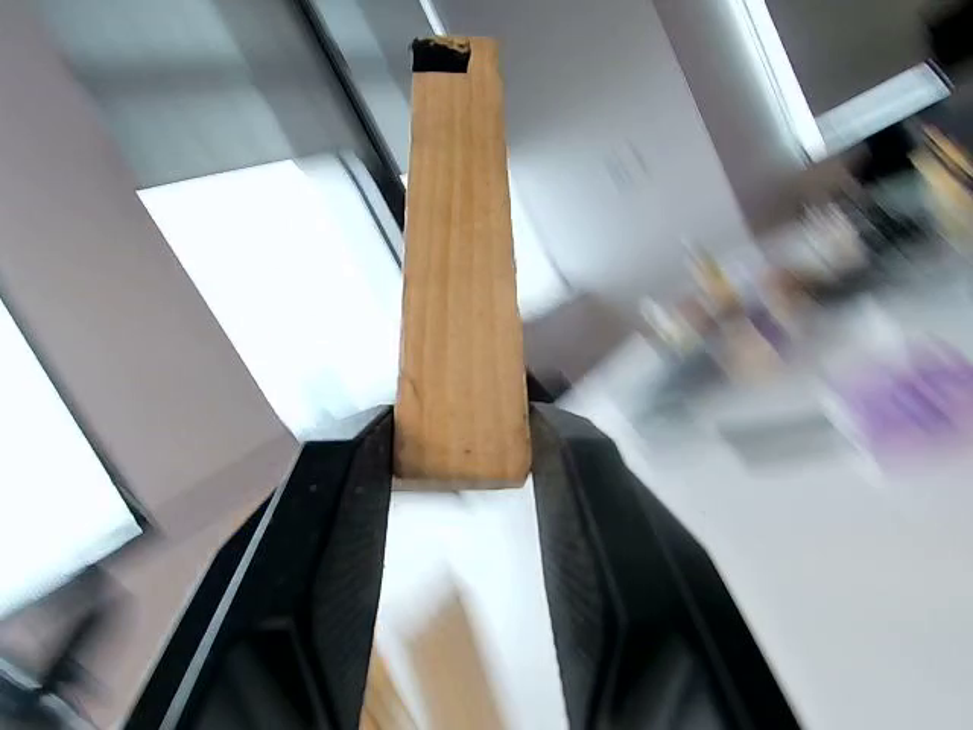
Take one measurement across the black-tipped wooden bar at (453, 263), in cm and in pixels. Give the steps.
Real span ≈ 2.8 cm
Edges: (403, 263), (514, 263)
Span in the image = 514 − 403 = 111 px
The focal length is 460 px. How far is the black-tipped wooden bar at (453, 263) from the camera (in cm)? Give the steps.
Distance from the camera = focal length × real span / span in the image = 460 × 2.8 / 111 = 11.6 cm
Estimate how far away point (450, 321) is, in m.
0.11
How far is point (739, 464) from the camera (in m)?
0.57
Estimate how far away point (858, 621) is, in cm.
32.0
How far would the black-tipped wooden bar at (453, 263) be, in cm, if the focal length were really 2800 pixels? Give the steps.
Distance from the camera = focal length × real span / span in the image = 2800 × 2.8 / 111 = 70.6 cm
